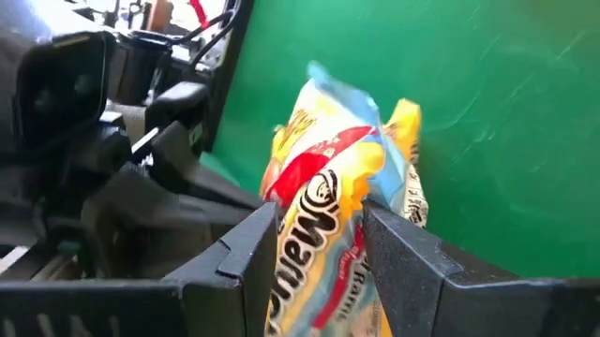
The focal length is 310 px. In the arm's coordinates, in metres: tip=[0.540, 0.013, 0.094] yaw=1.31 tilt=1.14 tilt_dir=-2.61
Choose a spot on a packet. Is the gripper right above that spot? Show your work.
Packet: pixel (338, 164)
Where the gripper would land: (341, 222)
Offset right in the image ≈ 0.000 m
Offset up in the image ≈ 0.022 m
Image right, in the arm's axes = (cos(yaw), sin(yaw)) = (cos(1.31), sin(1.31)) = (0.258, 0.966)
Image up, in the arm's axes = (-sin(yaw), cos(yaw)) = (-0.966, 0.258)
Move = offset right × image right + offset up × image up = 0.000 × (0.258, 0.966) + 0.022 × (-0.966, 0.258) = (-0.021, 0.006) m
Target = tip + move = (0.540, 0.013) + (-0.021, 0.006) = (0.519, 0.019) m
Length of the move = √((-0.021)² + 0.006²) = 0.022 m
Lined up (within 0.02 m)? 0.022 ≥ 0.02, so no
